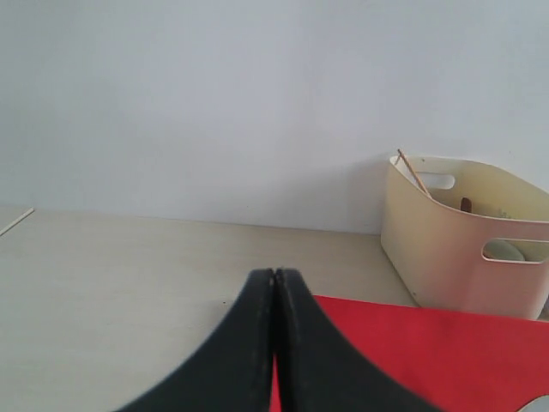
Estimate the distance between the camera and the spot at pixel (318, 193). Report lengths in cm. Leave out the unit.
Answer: 68.2
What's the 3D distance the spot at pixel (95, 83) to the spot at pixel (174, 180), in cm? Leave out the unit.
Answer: 18.0
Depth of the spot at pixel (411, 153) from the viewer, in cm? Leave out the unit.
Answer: 66.4
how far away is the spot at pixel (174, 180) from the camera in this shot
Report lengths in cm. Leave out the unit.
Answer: 67.0
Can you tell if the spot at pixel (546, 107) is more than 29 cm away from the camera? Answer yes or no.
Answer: Yes
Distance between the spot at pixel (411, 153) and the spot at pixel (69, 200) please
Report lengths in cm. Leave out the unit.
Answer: 54.9
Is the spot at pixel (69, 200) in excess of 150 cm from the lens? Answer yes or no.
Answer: No
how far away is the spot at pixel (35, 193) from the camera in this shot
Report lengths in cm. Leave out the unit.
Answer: 67.7
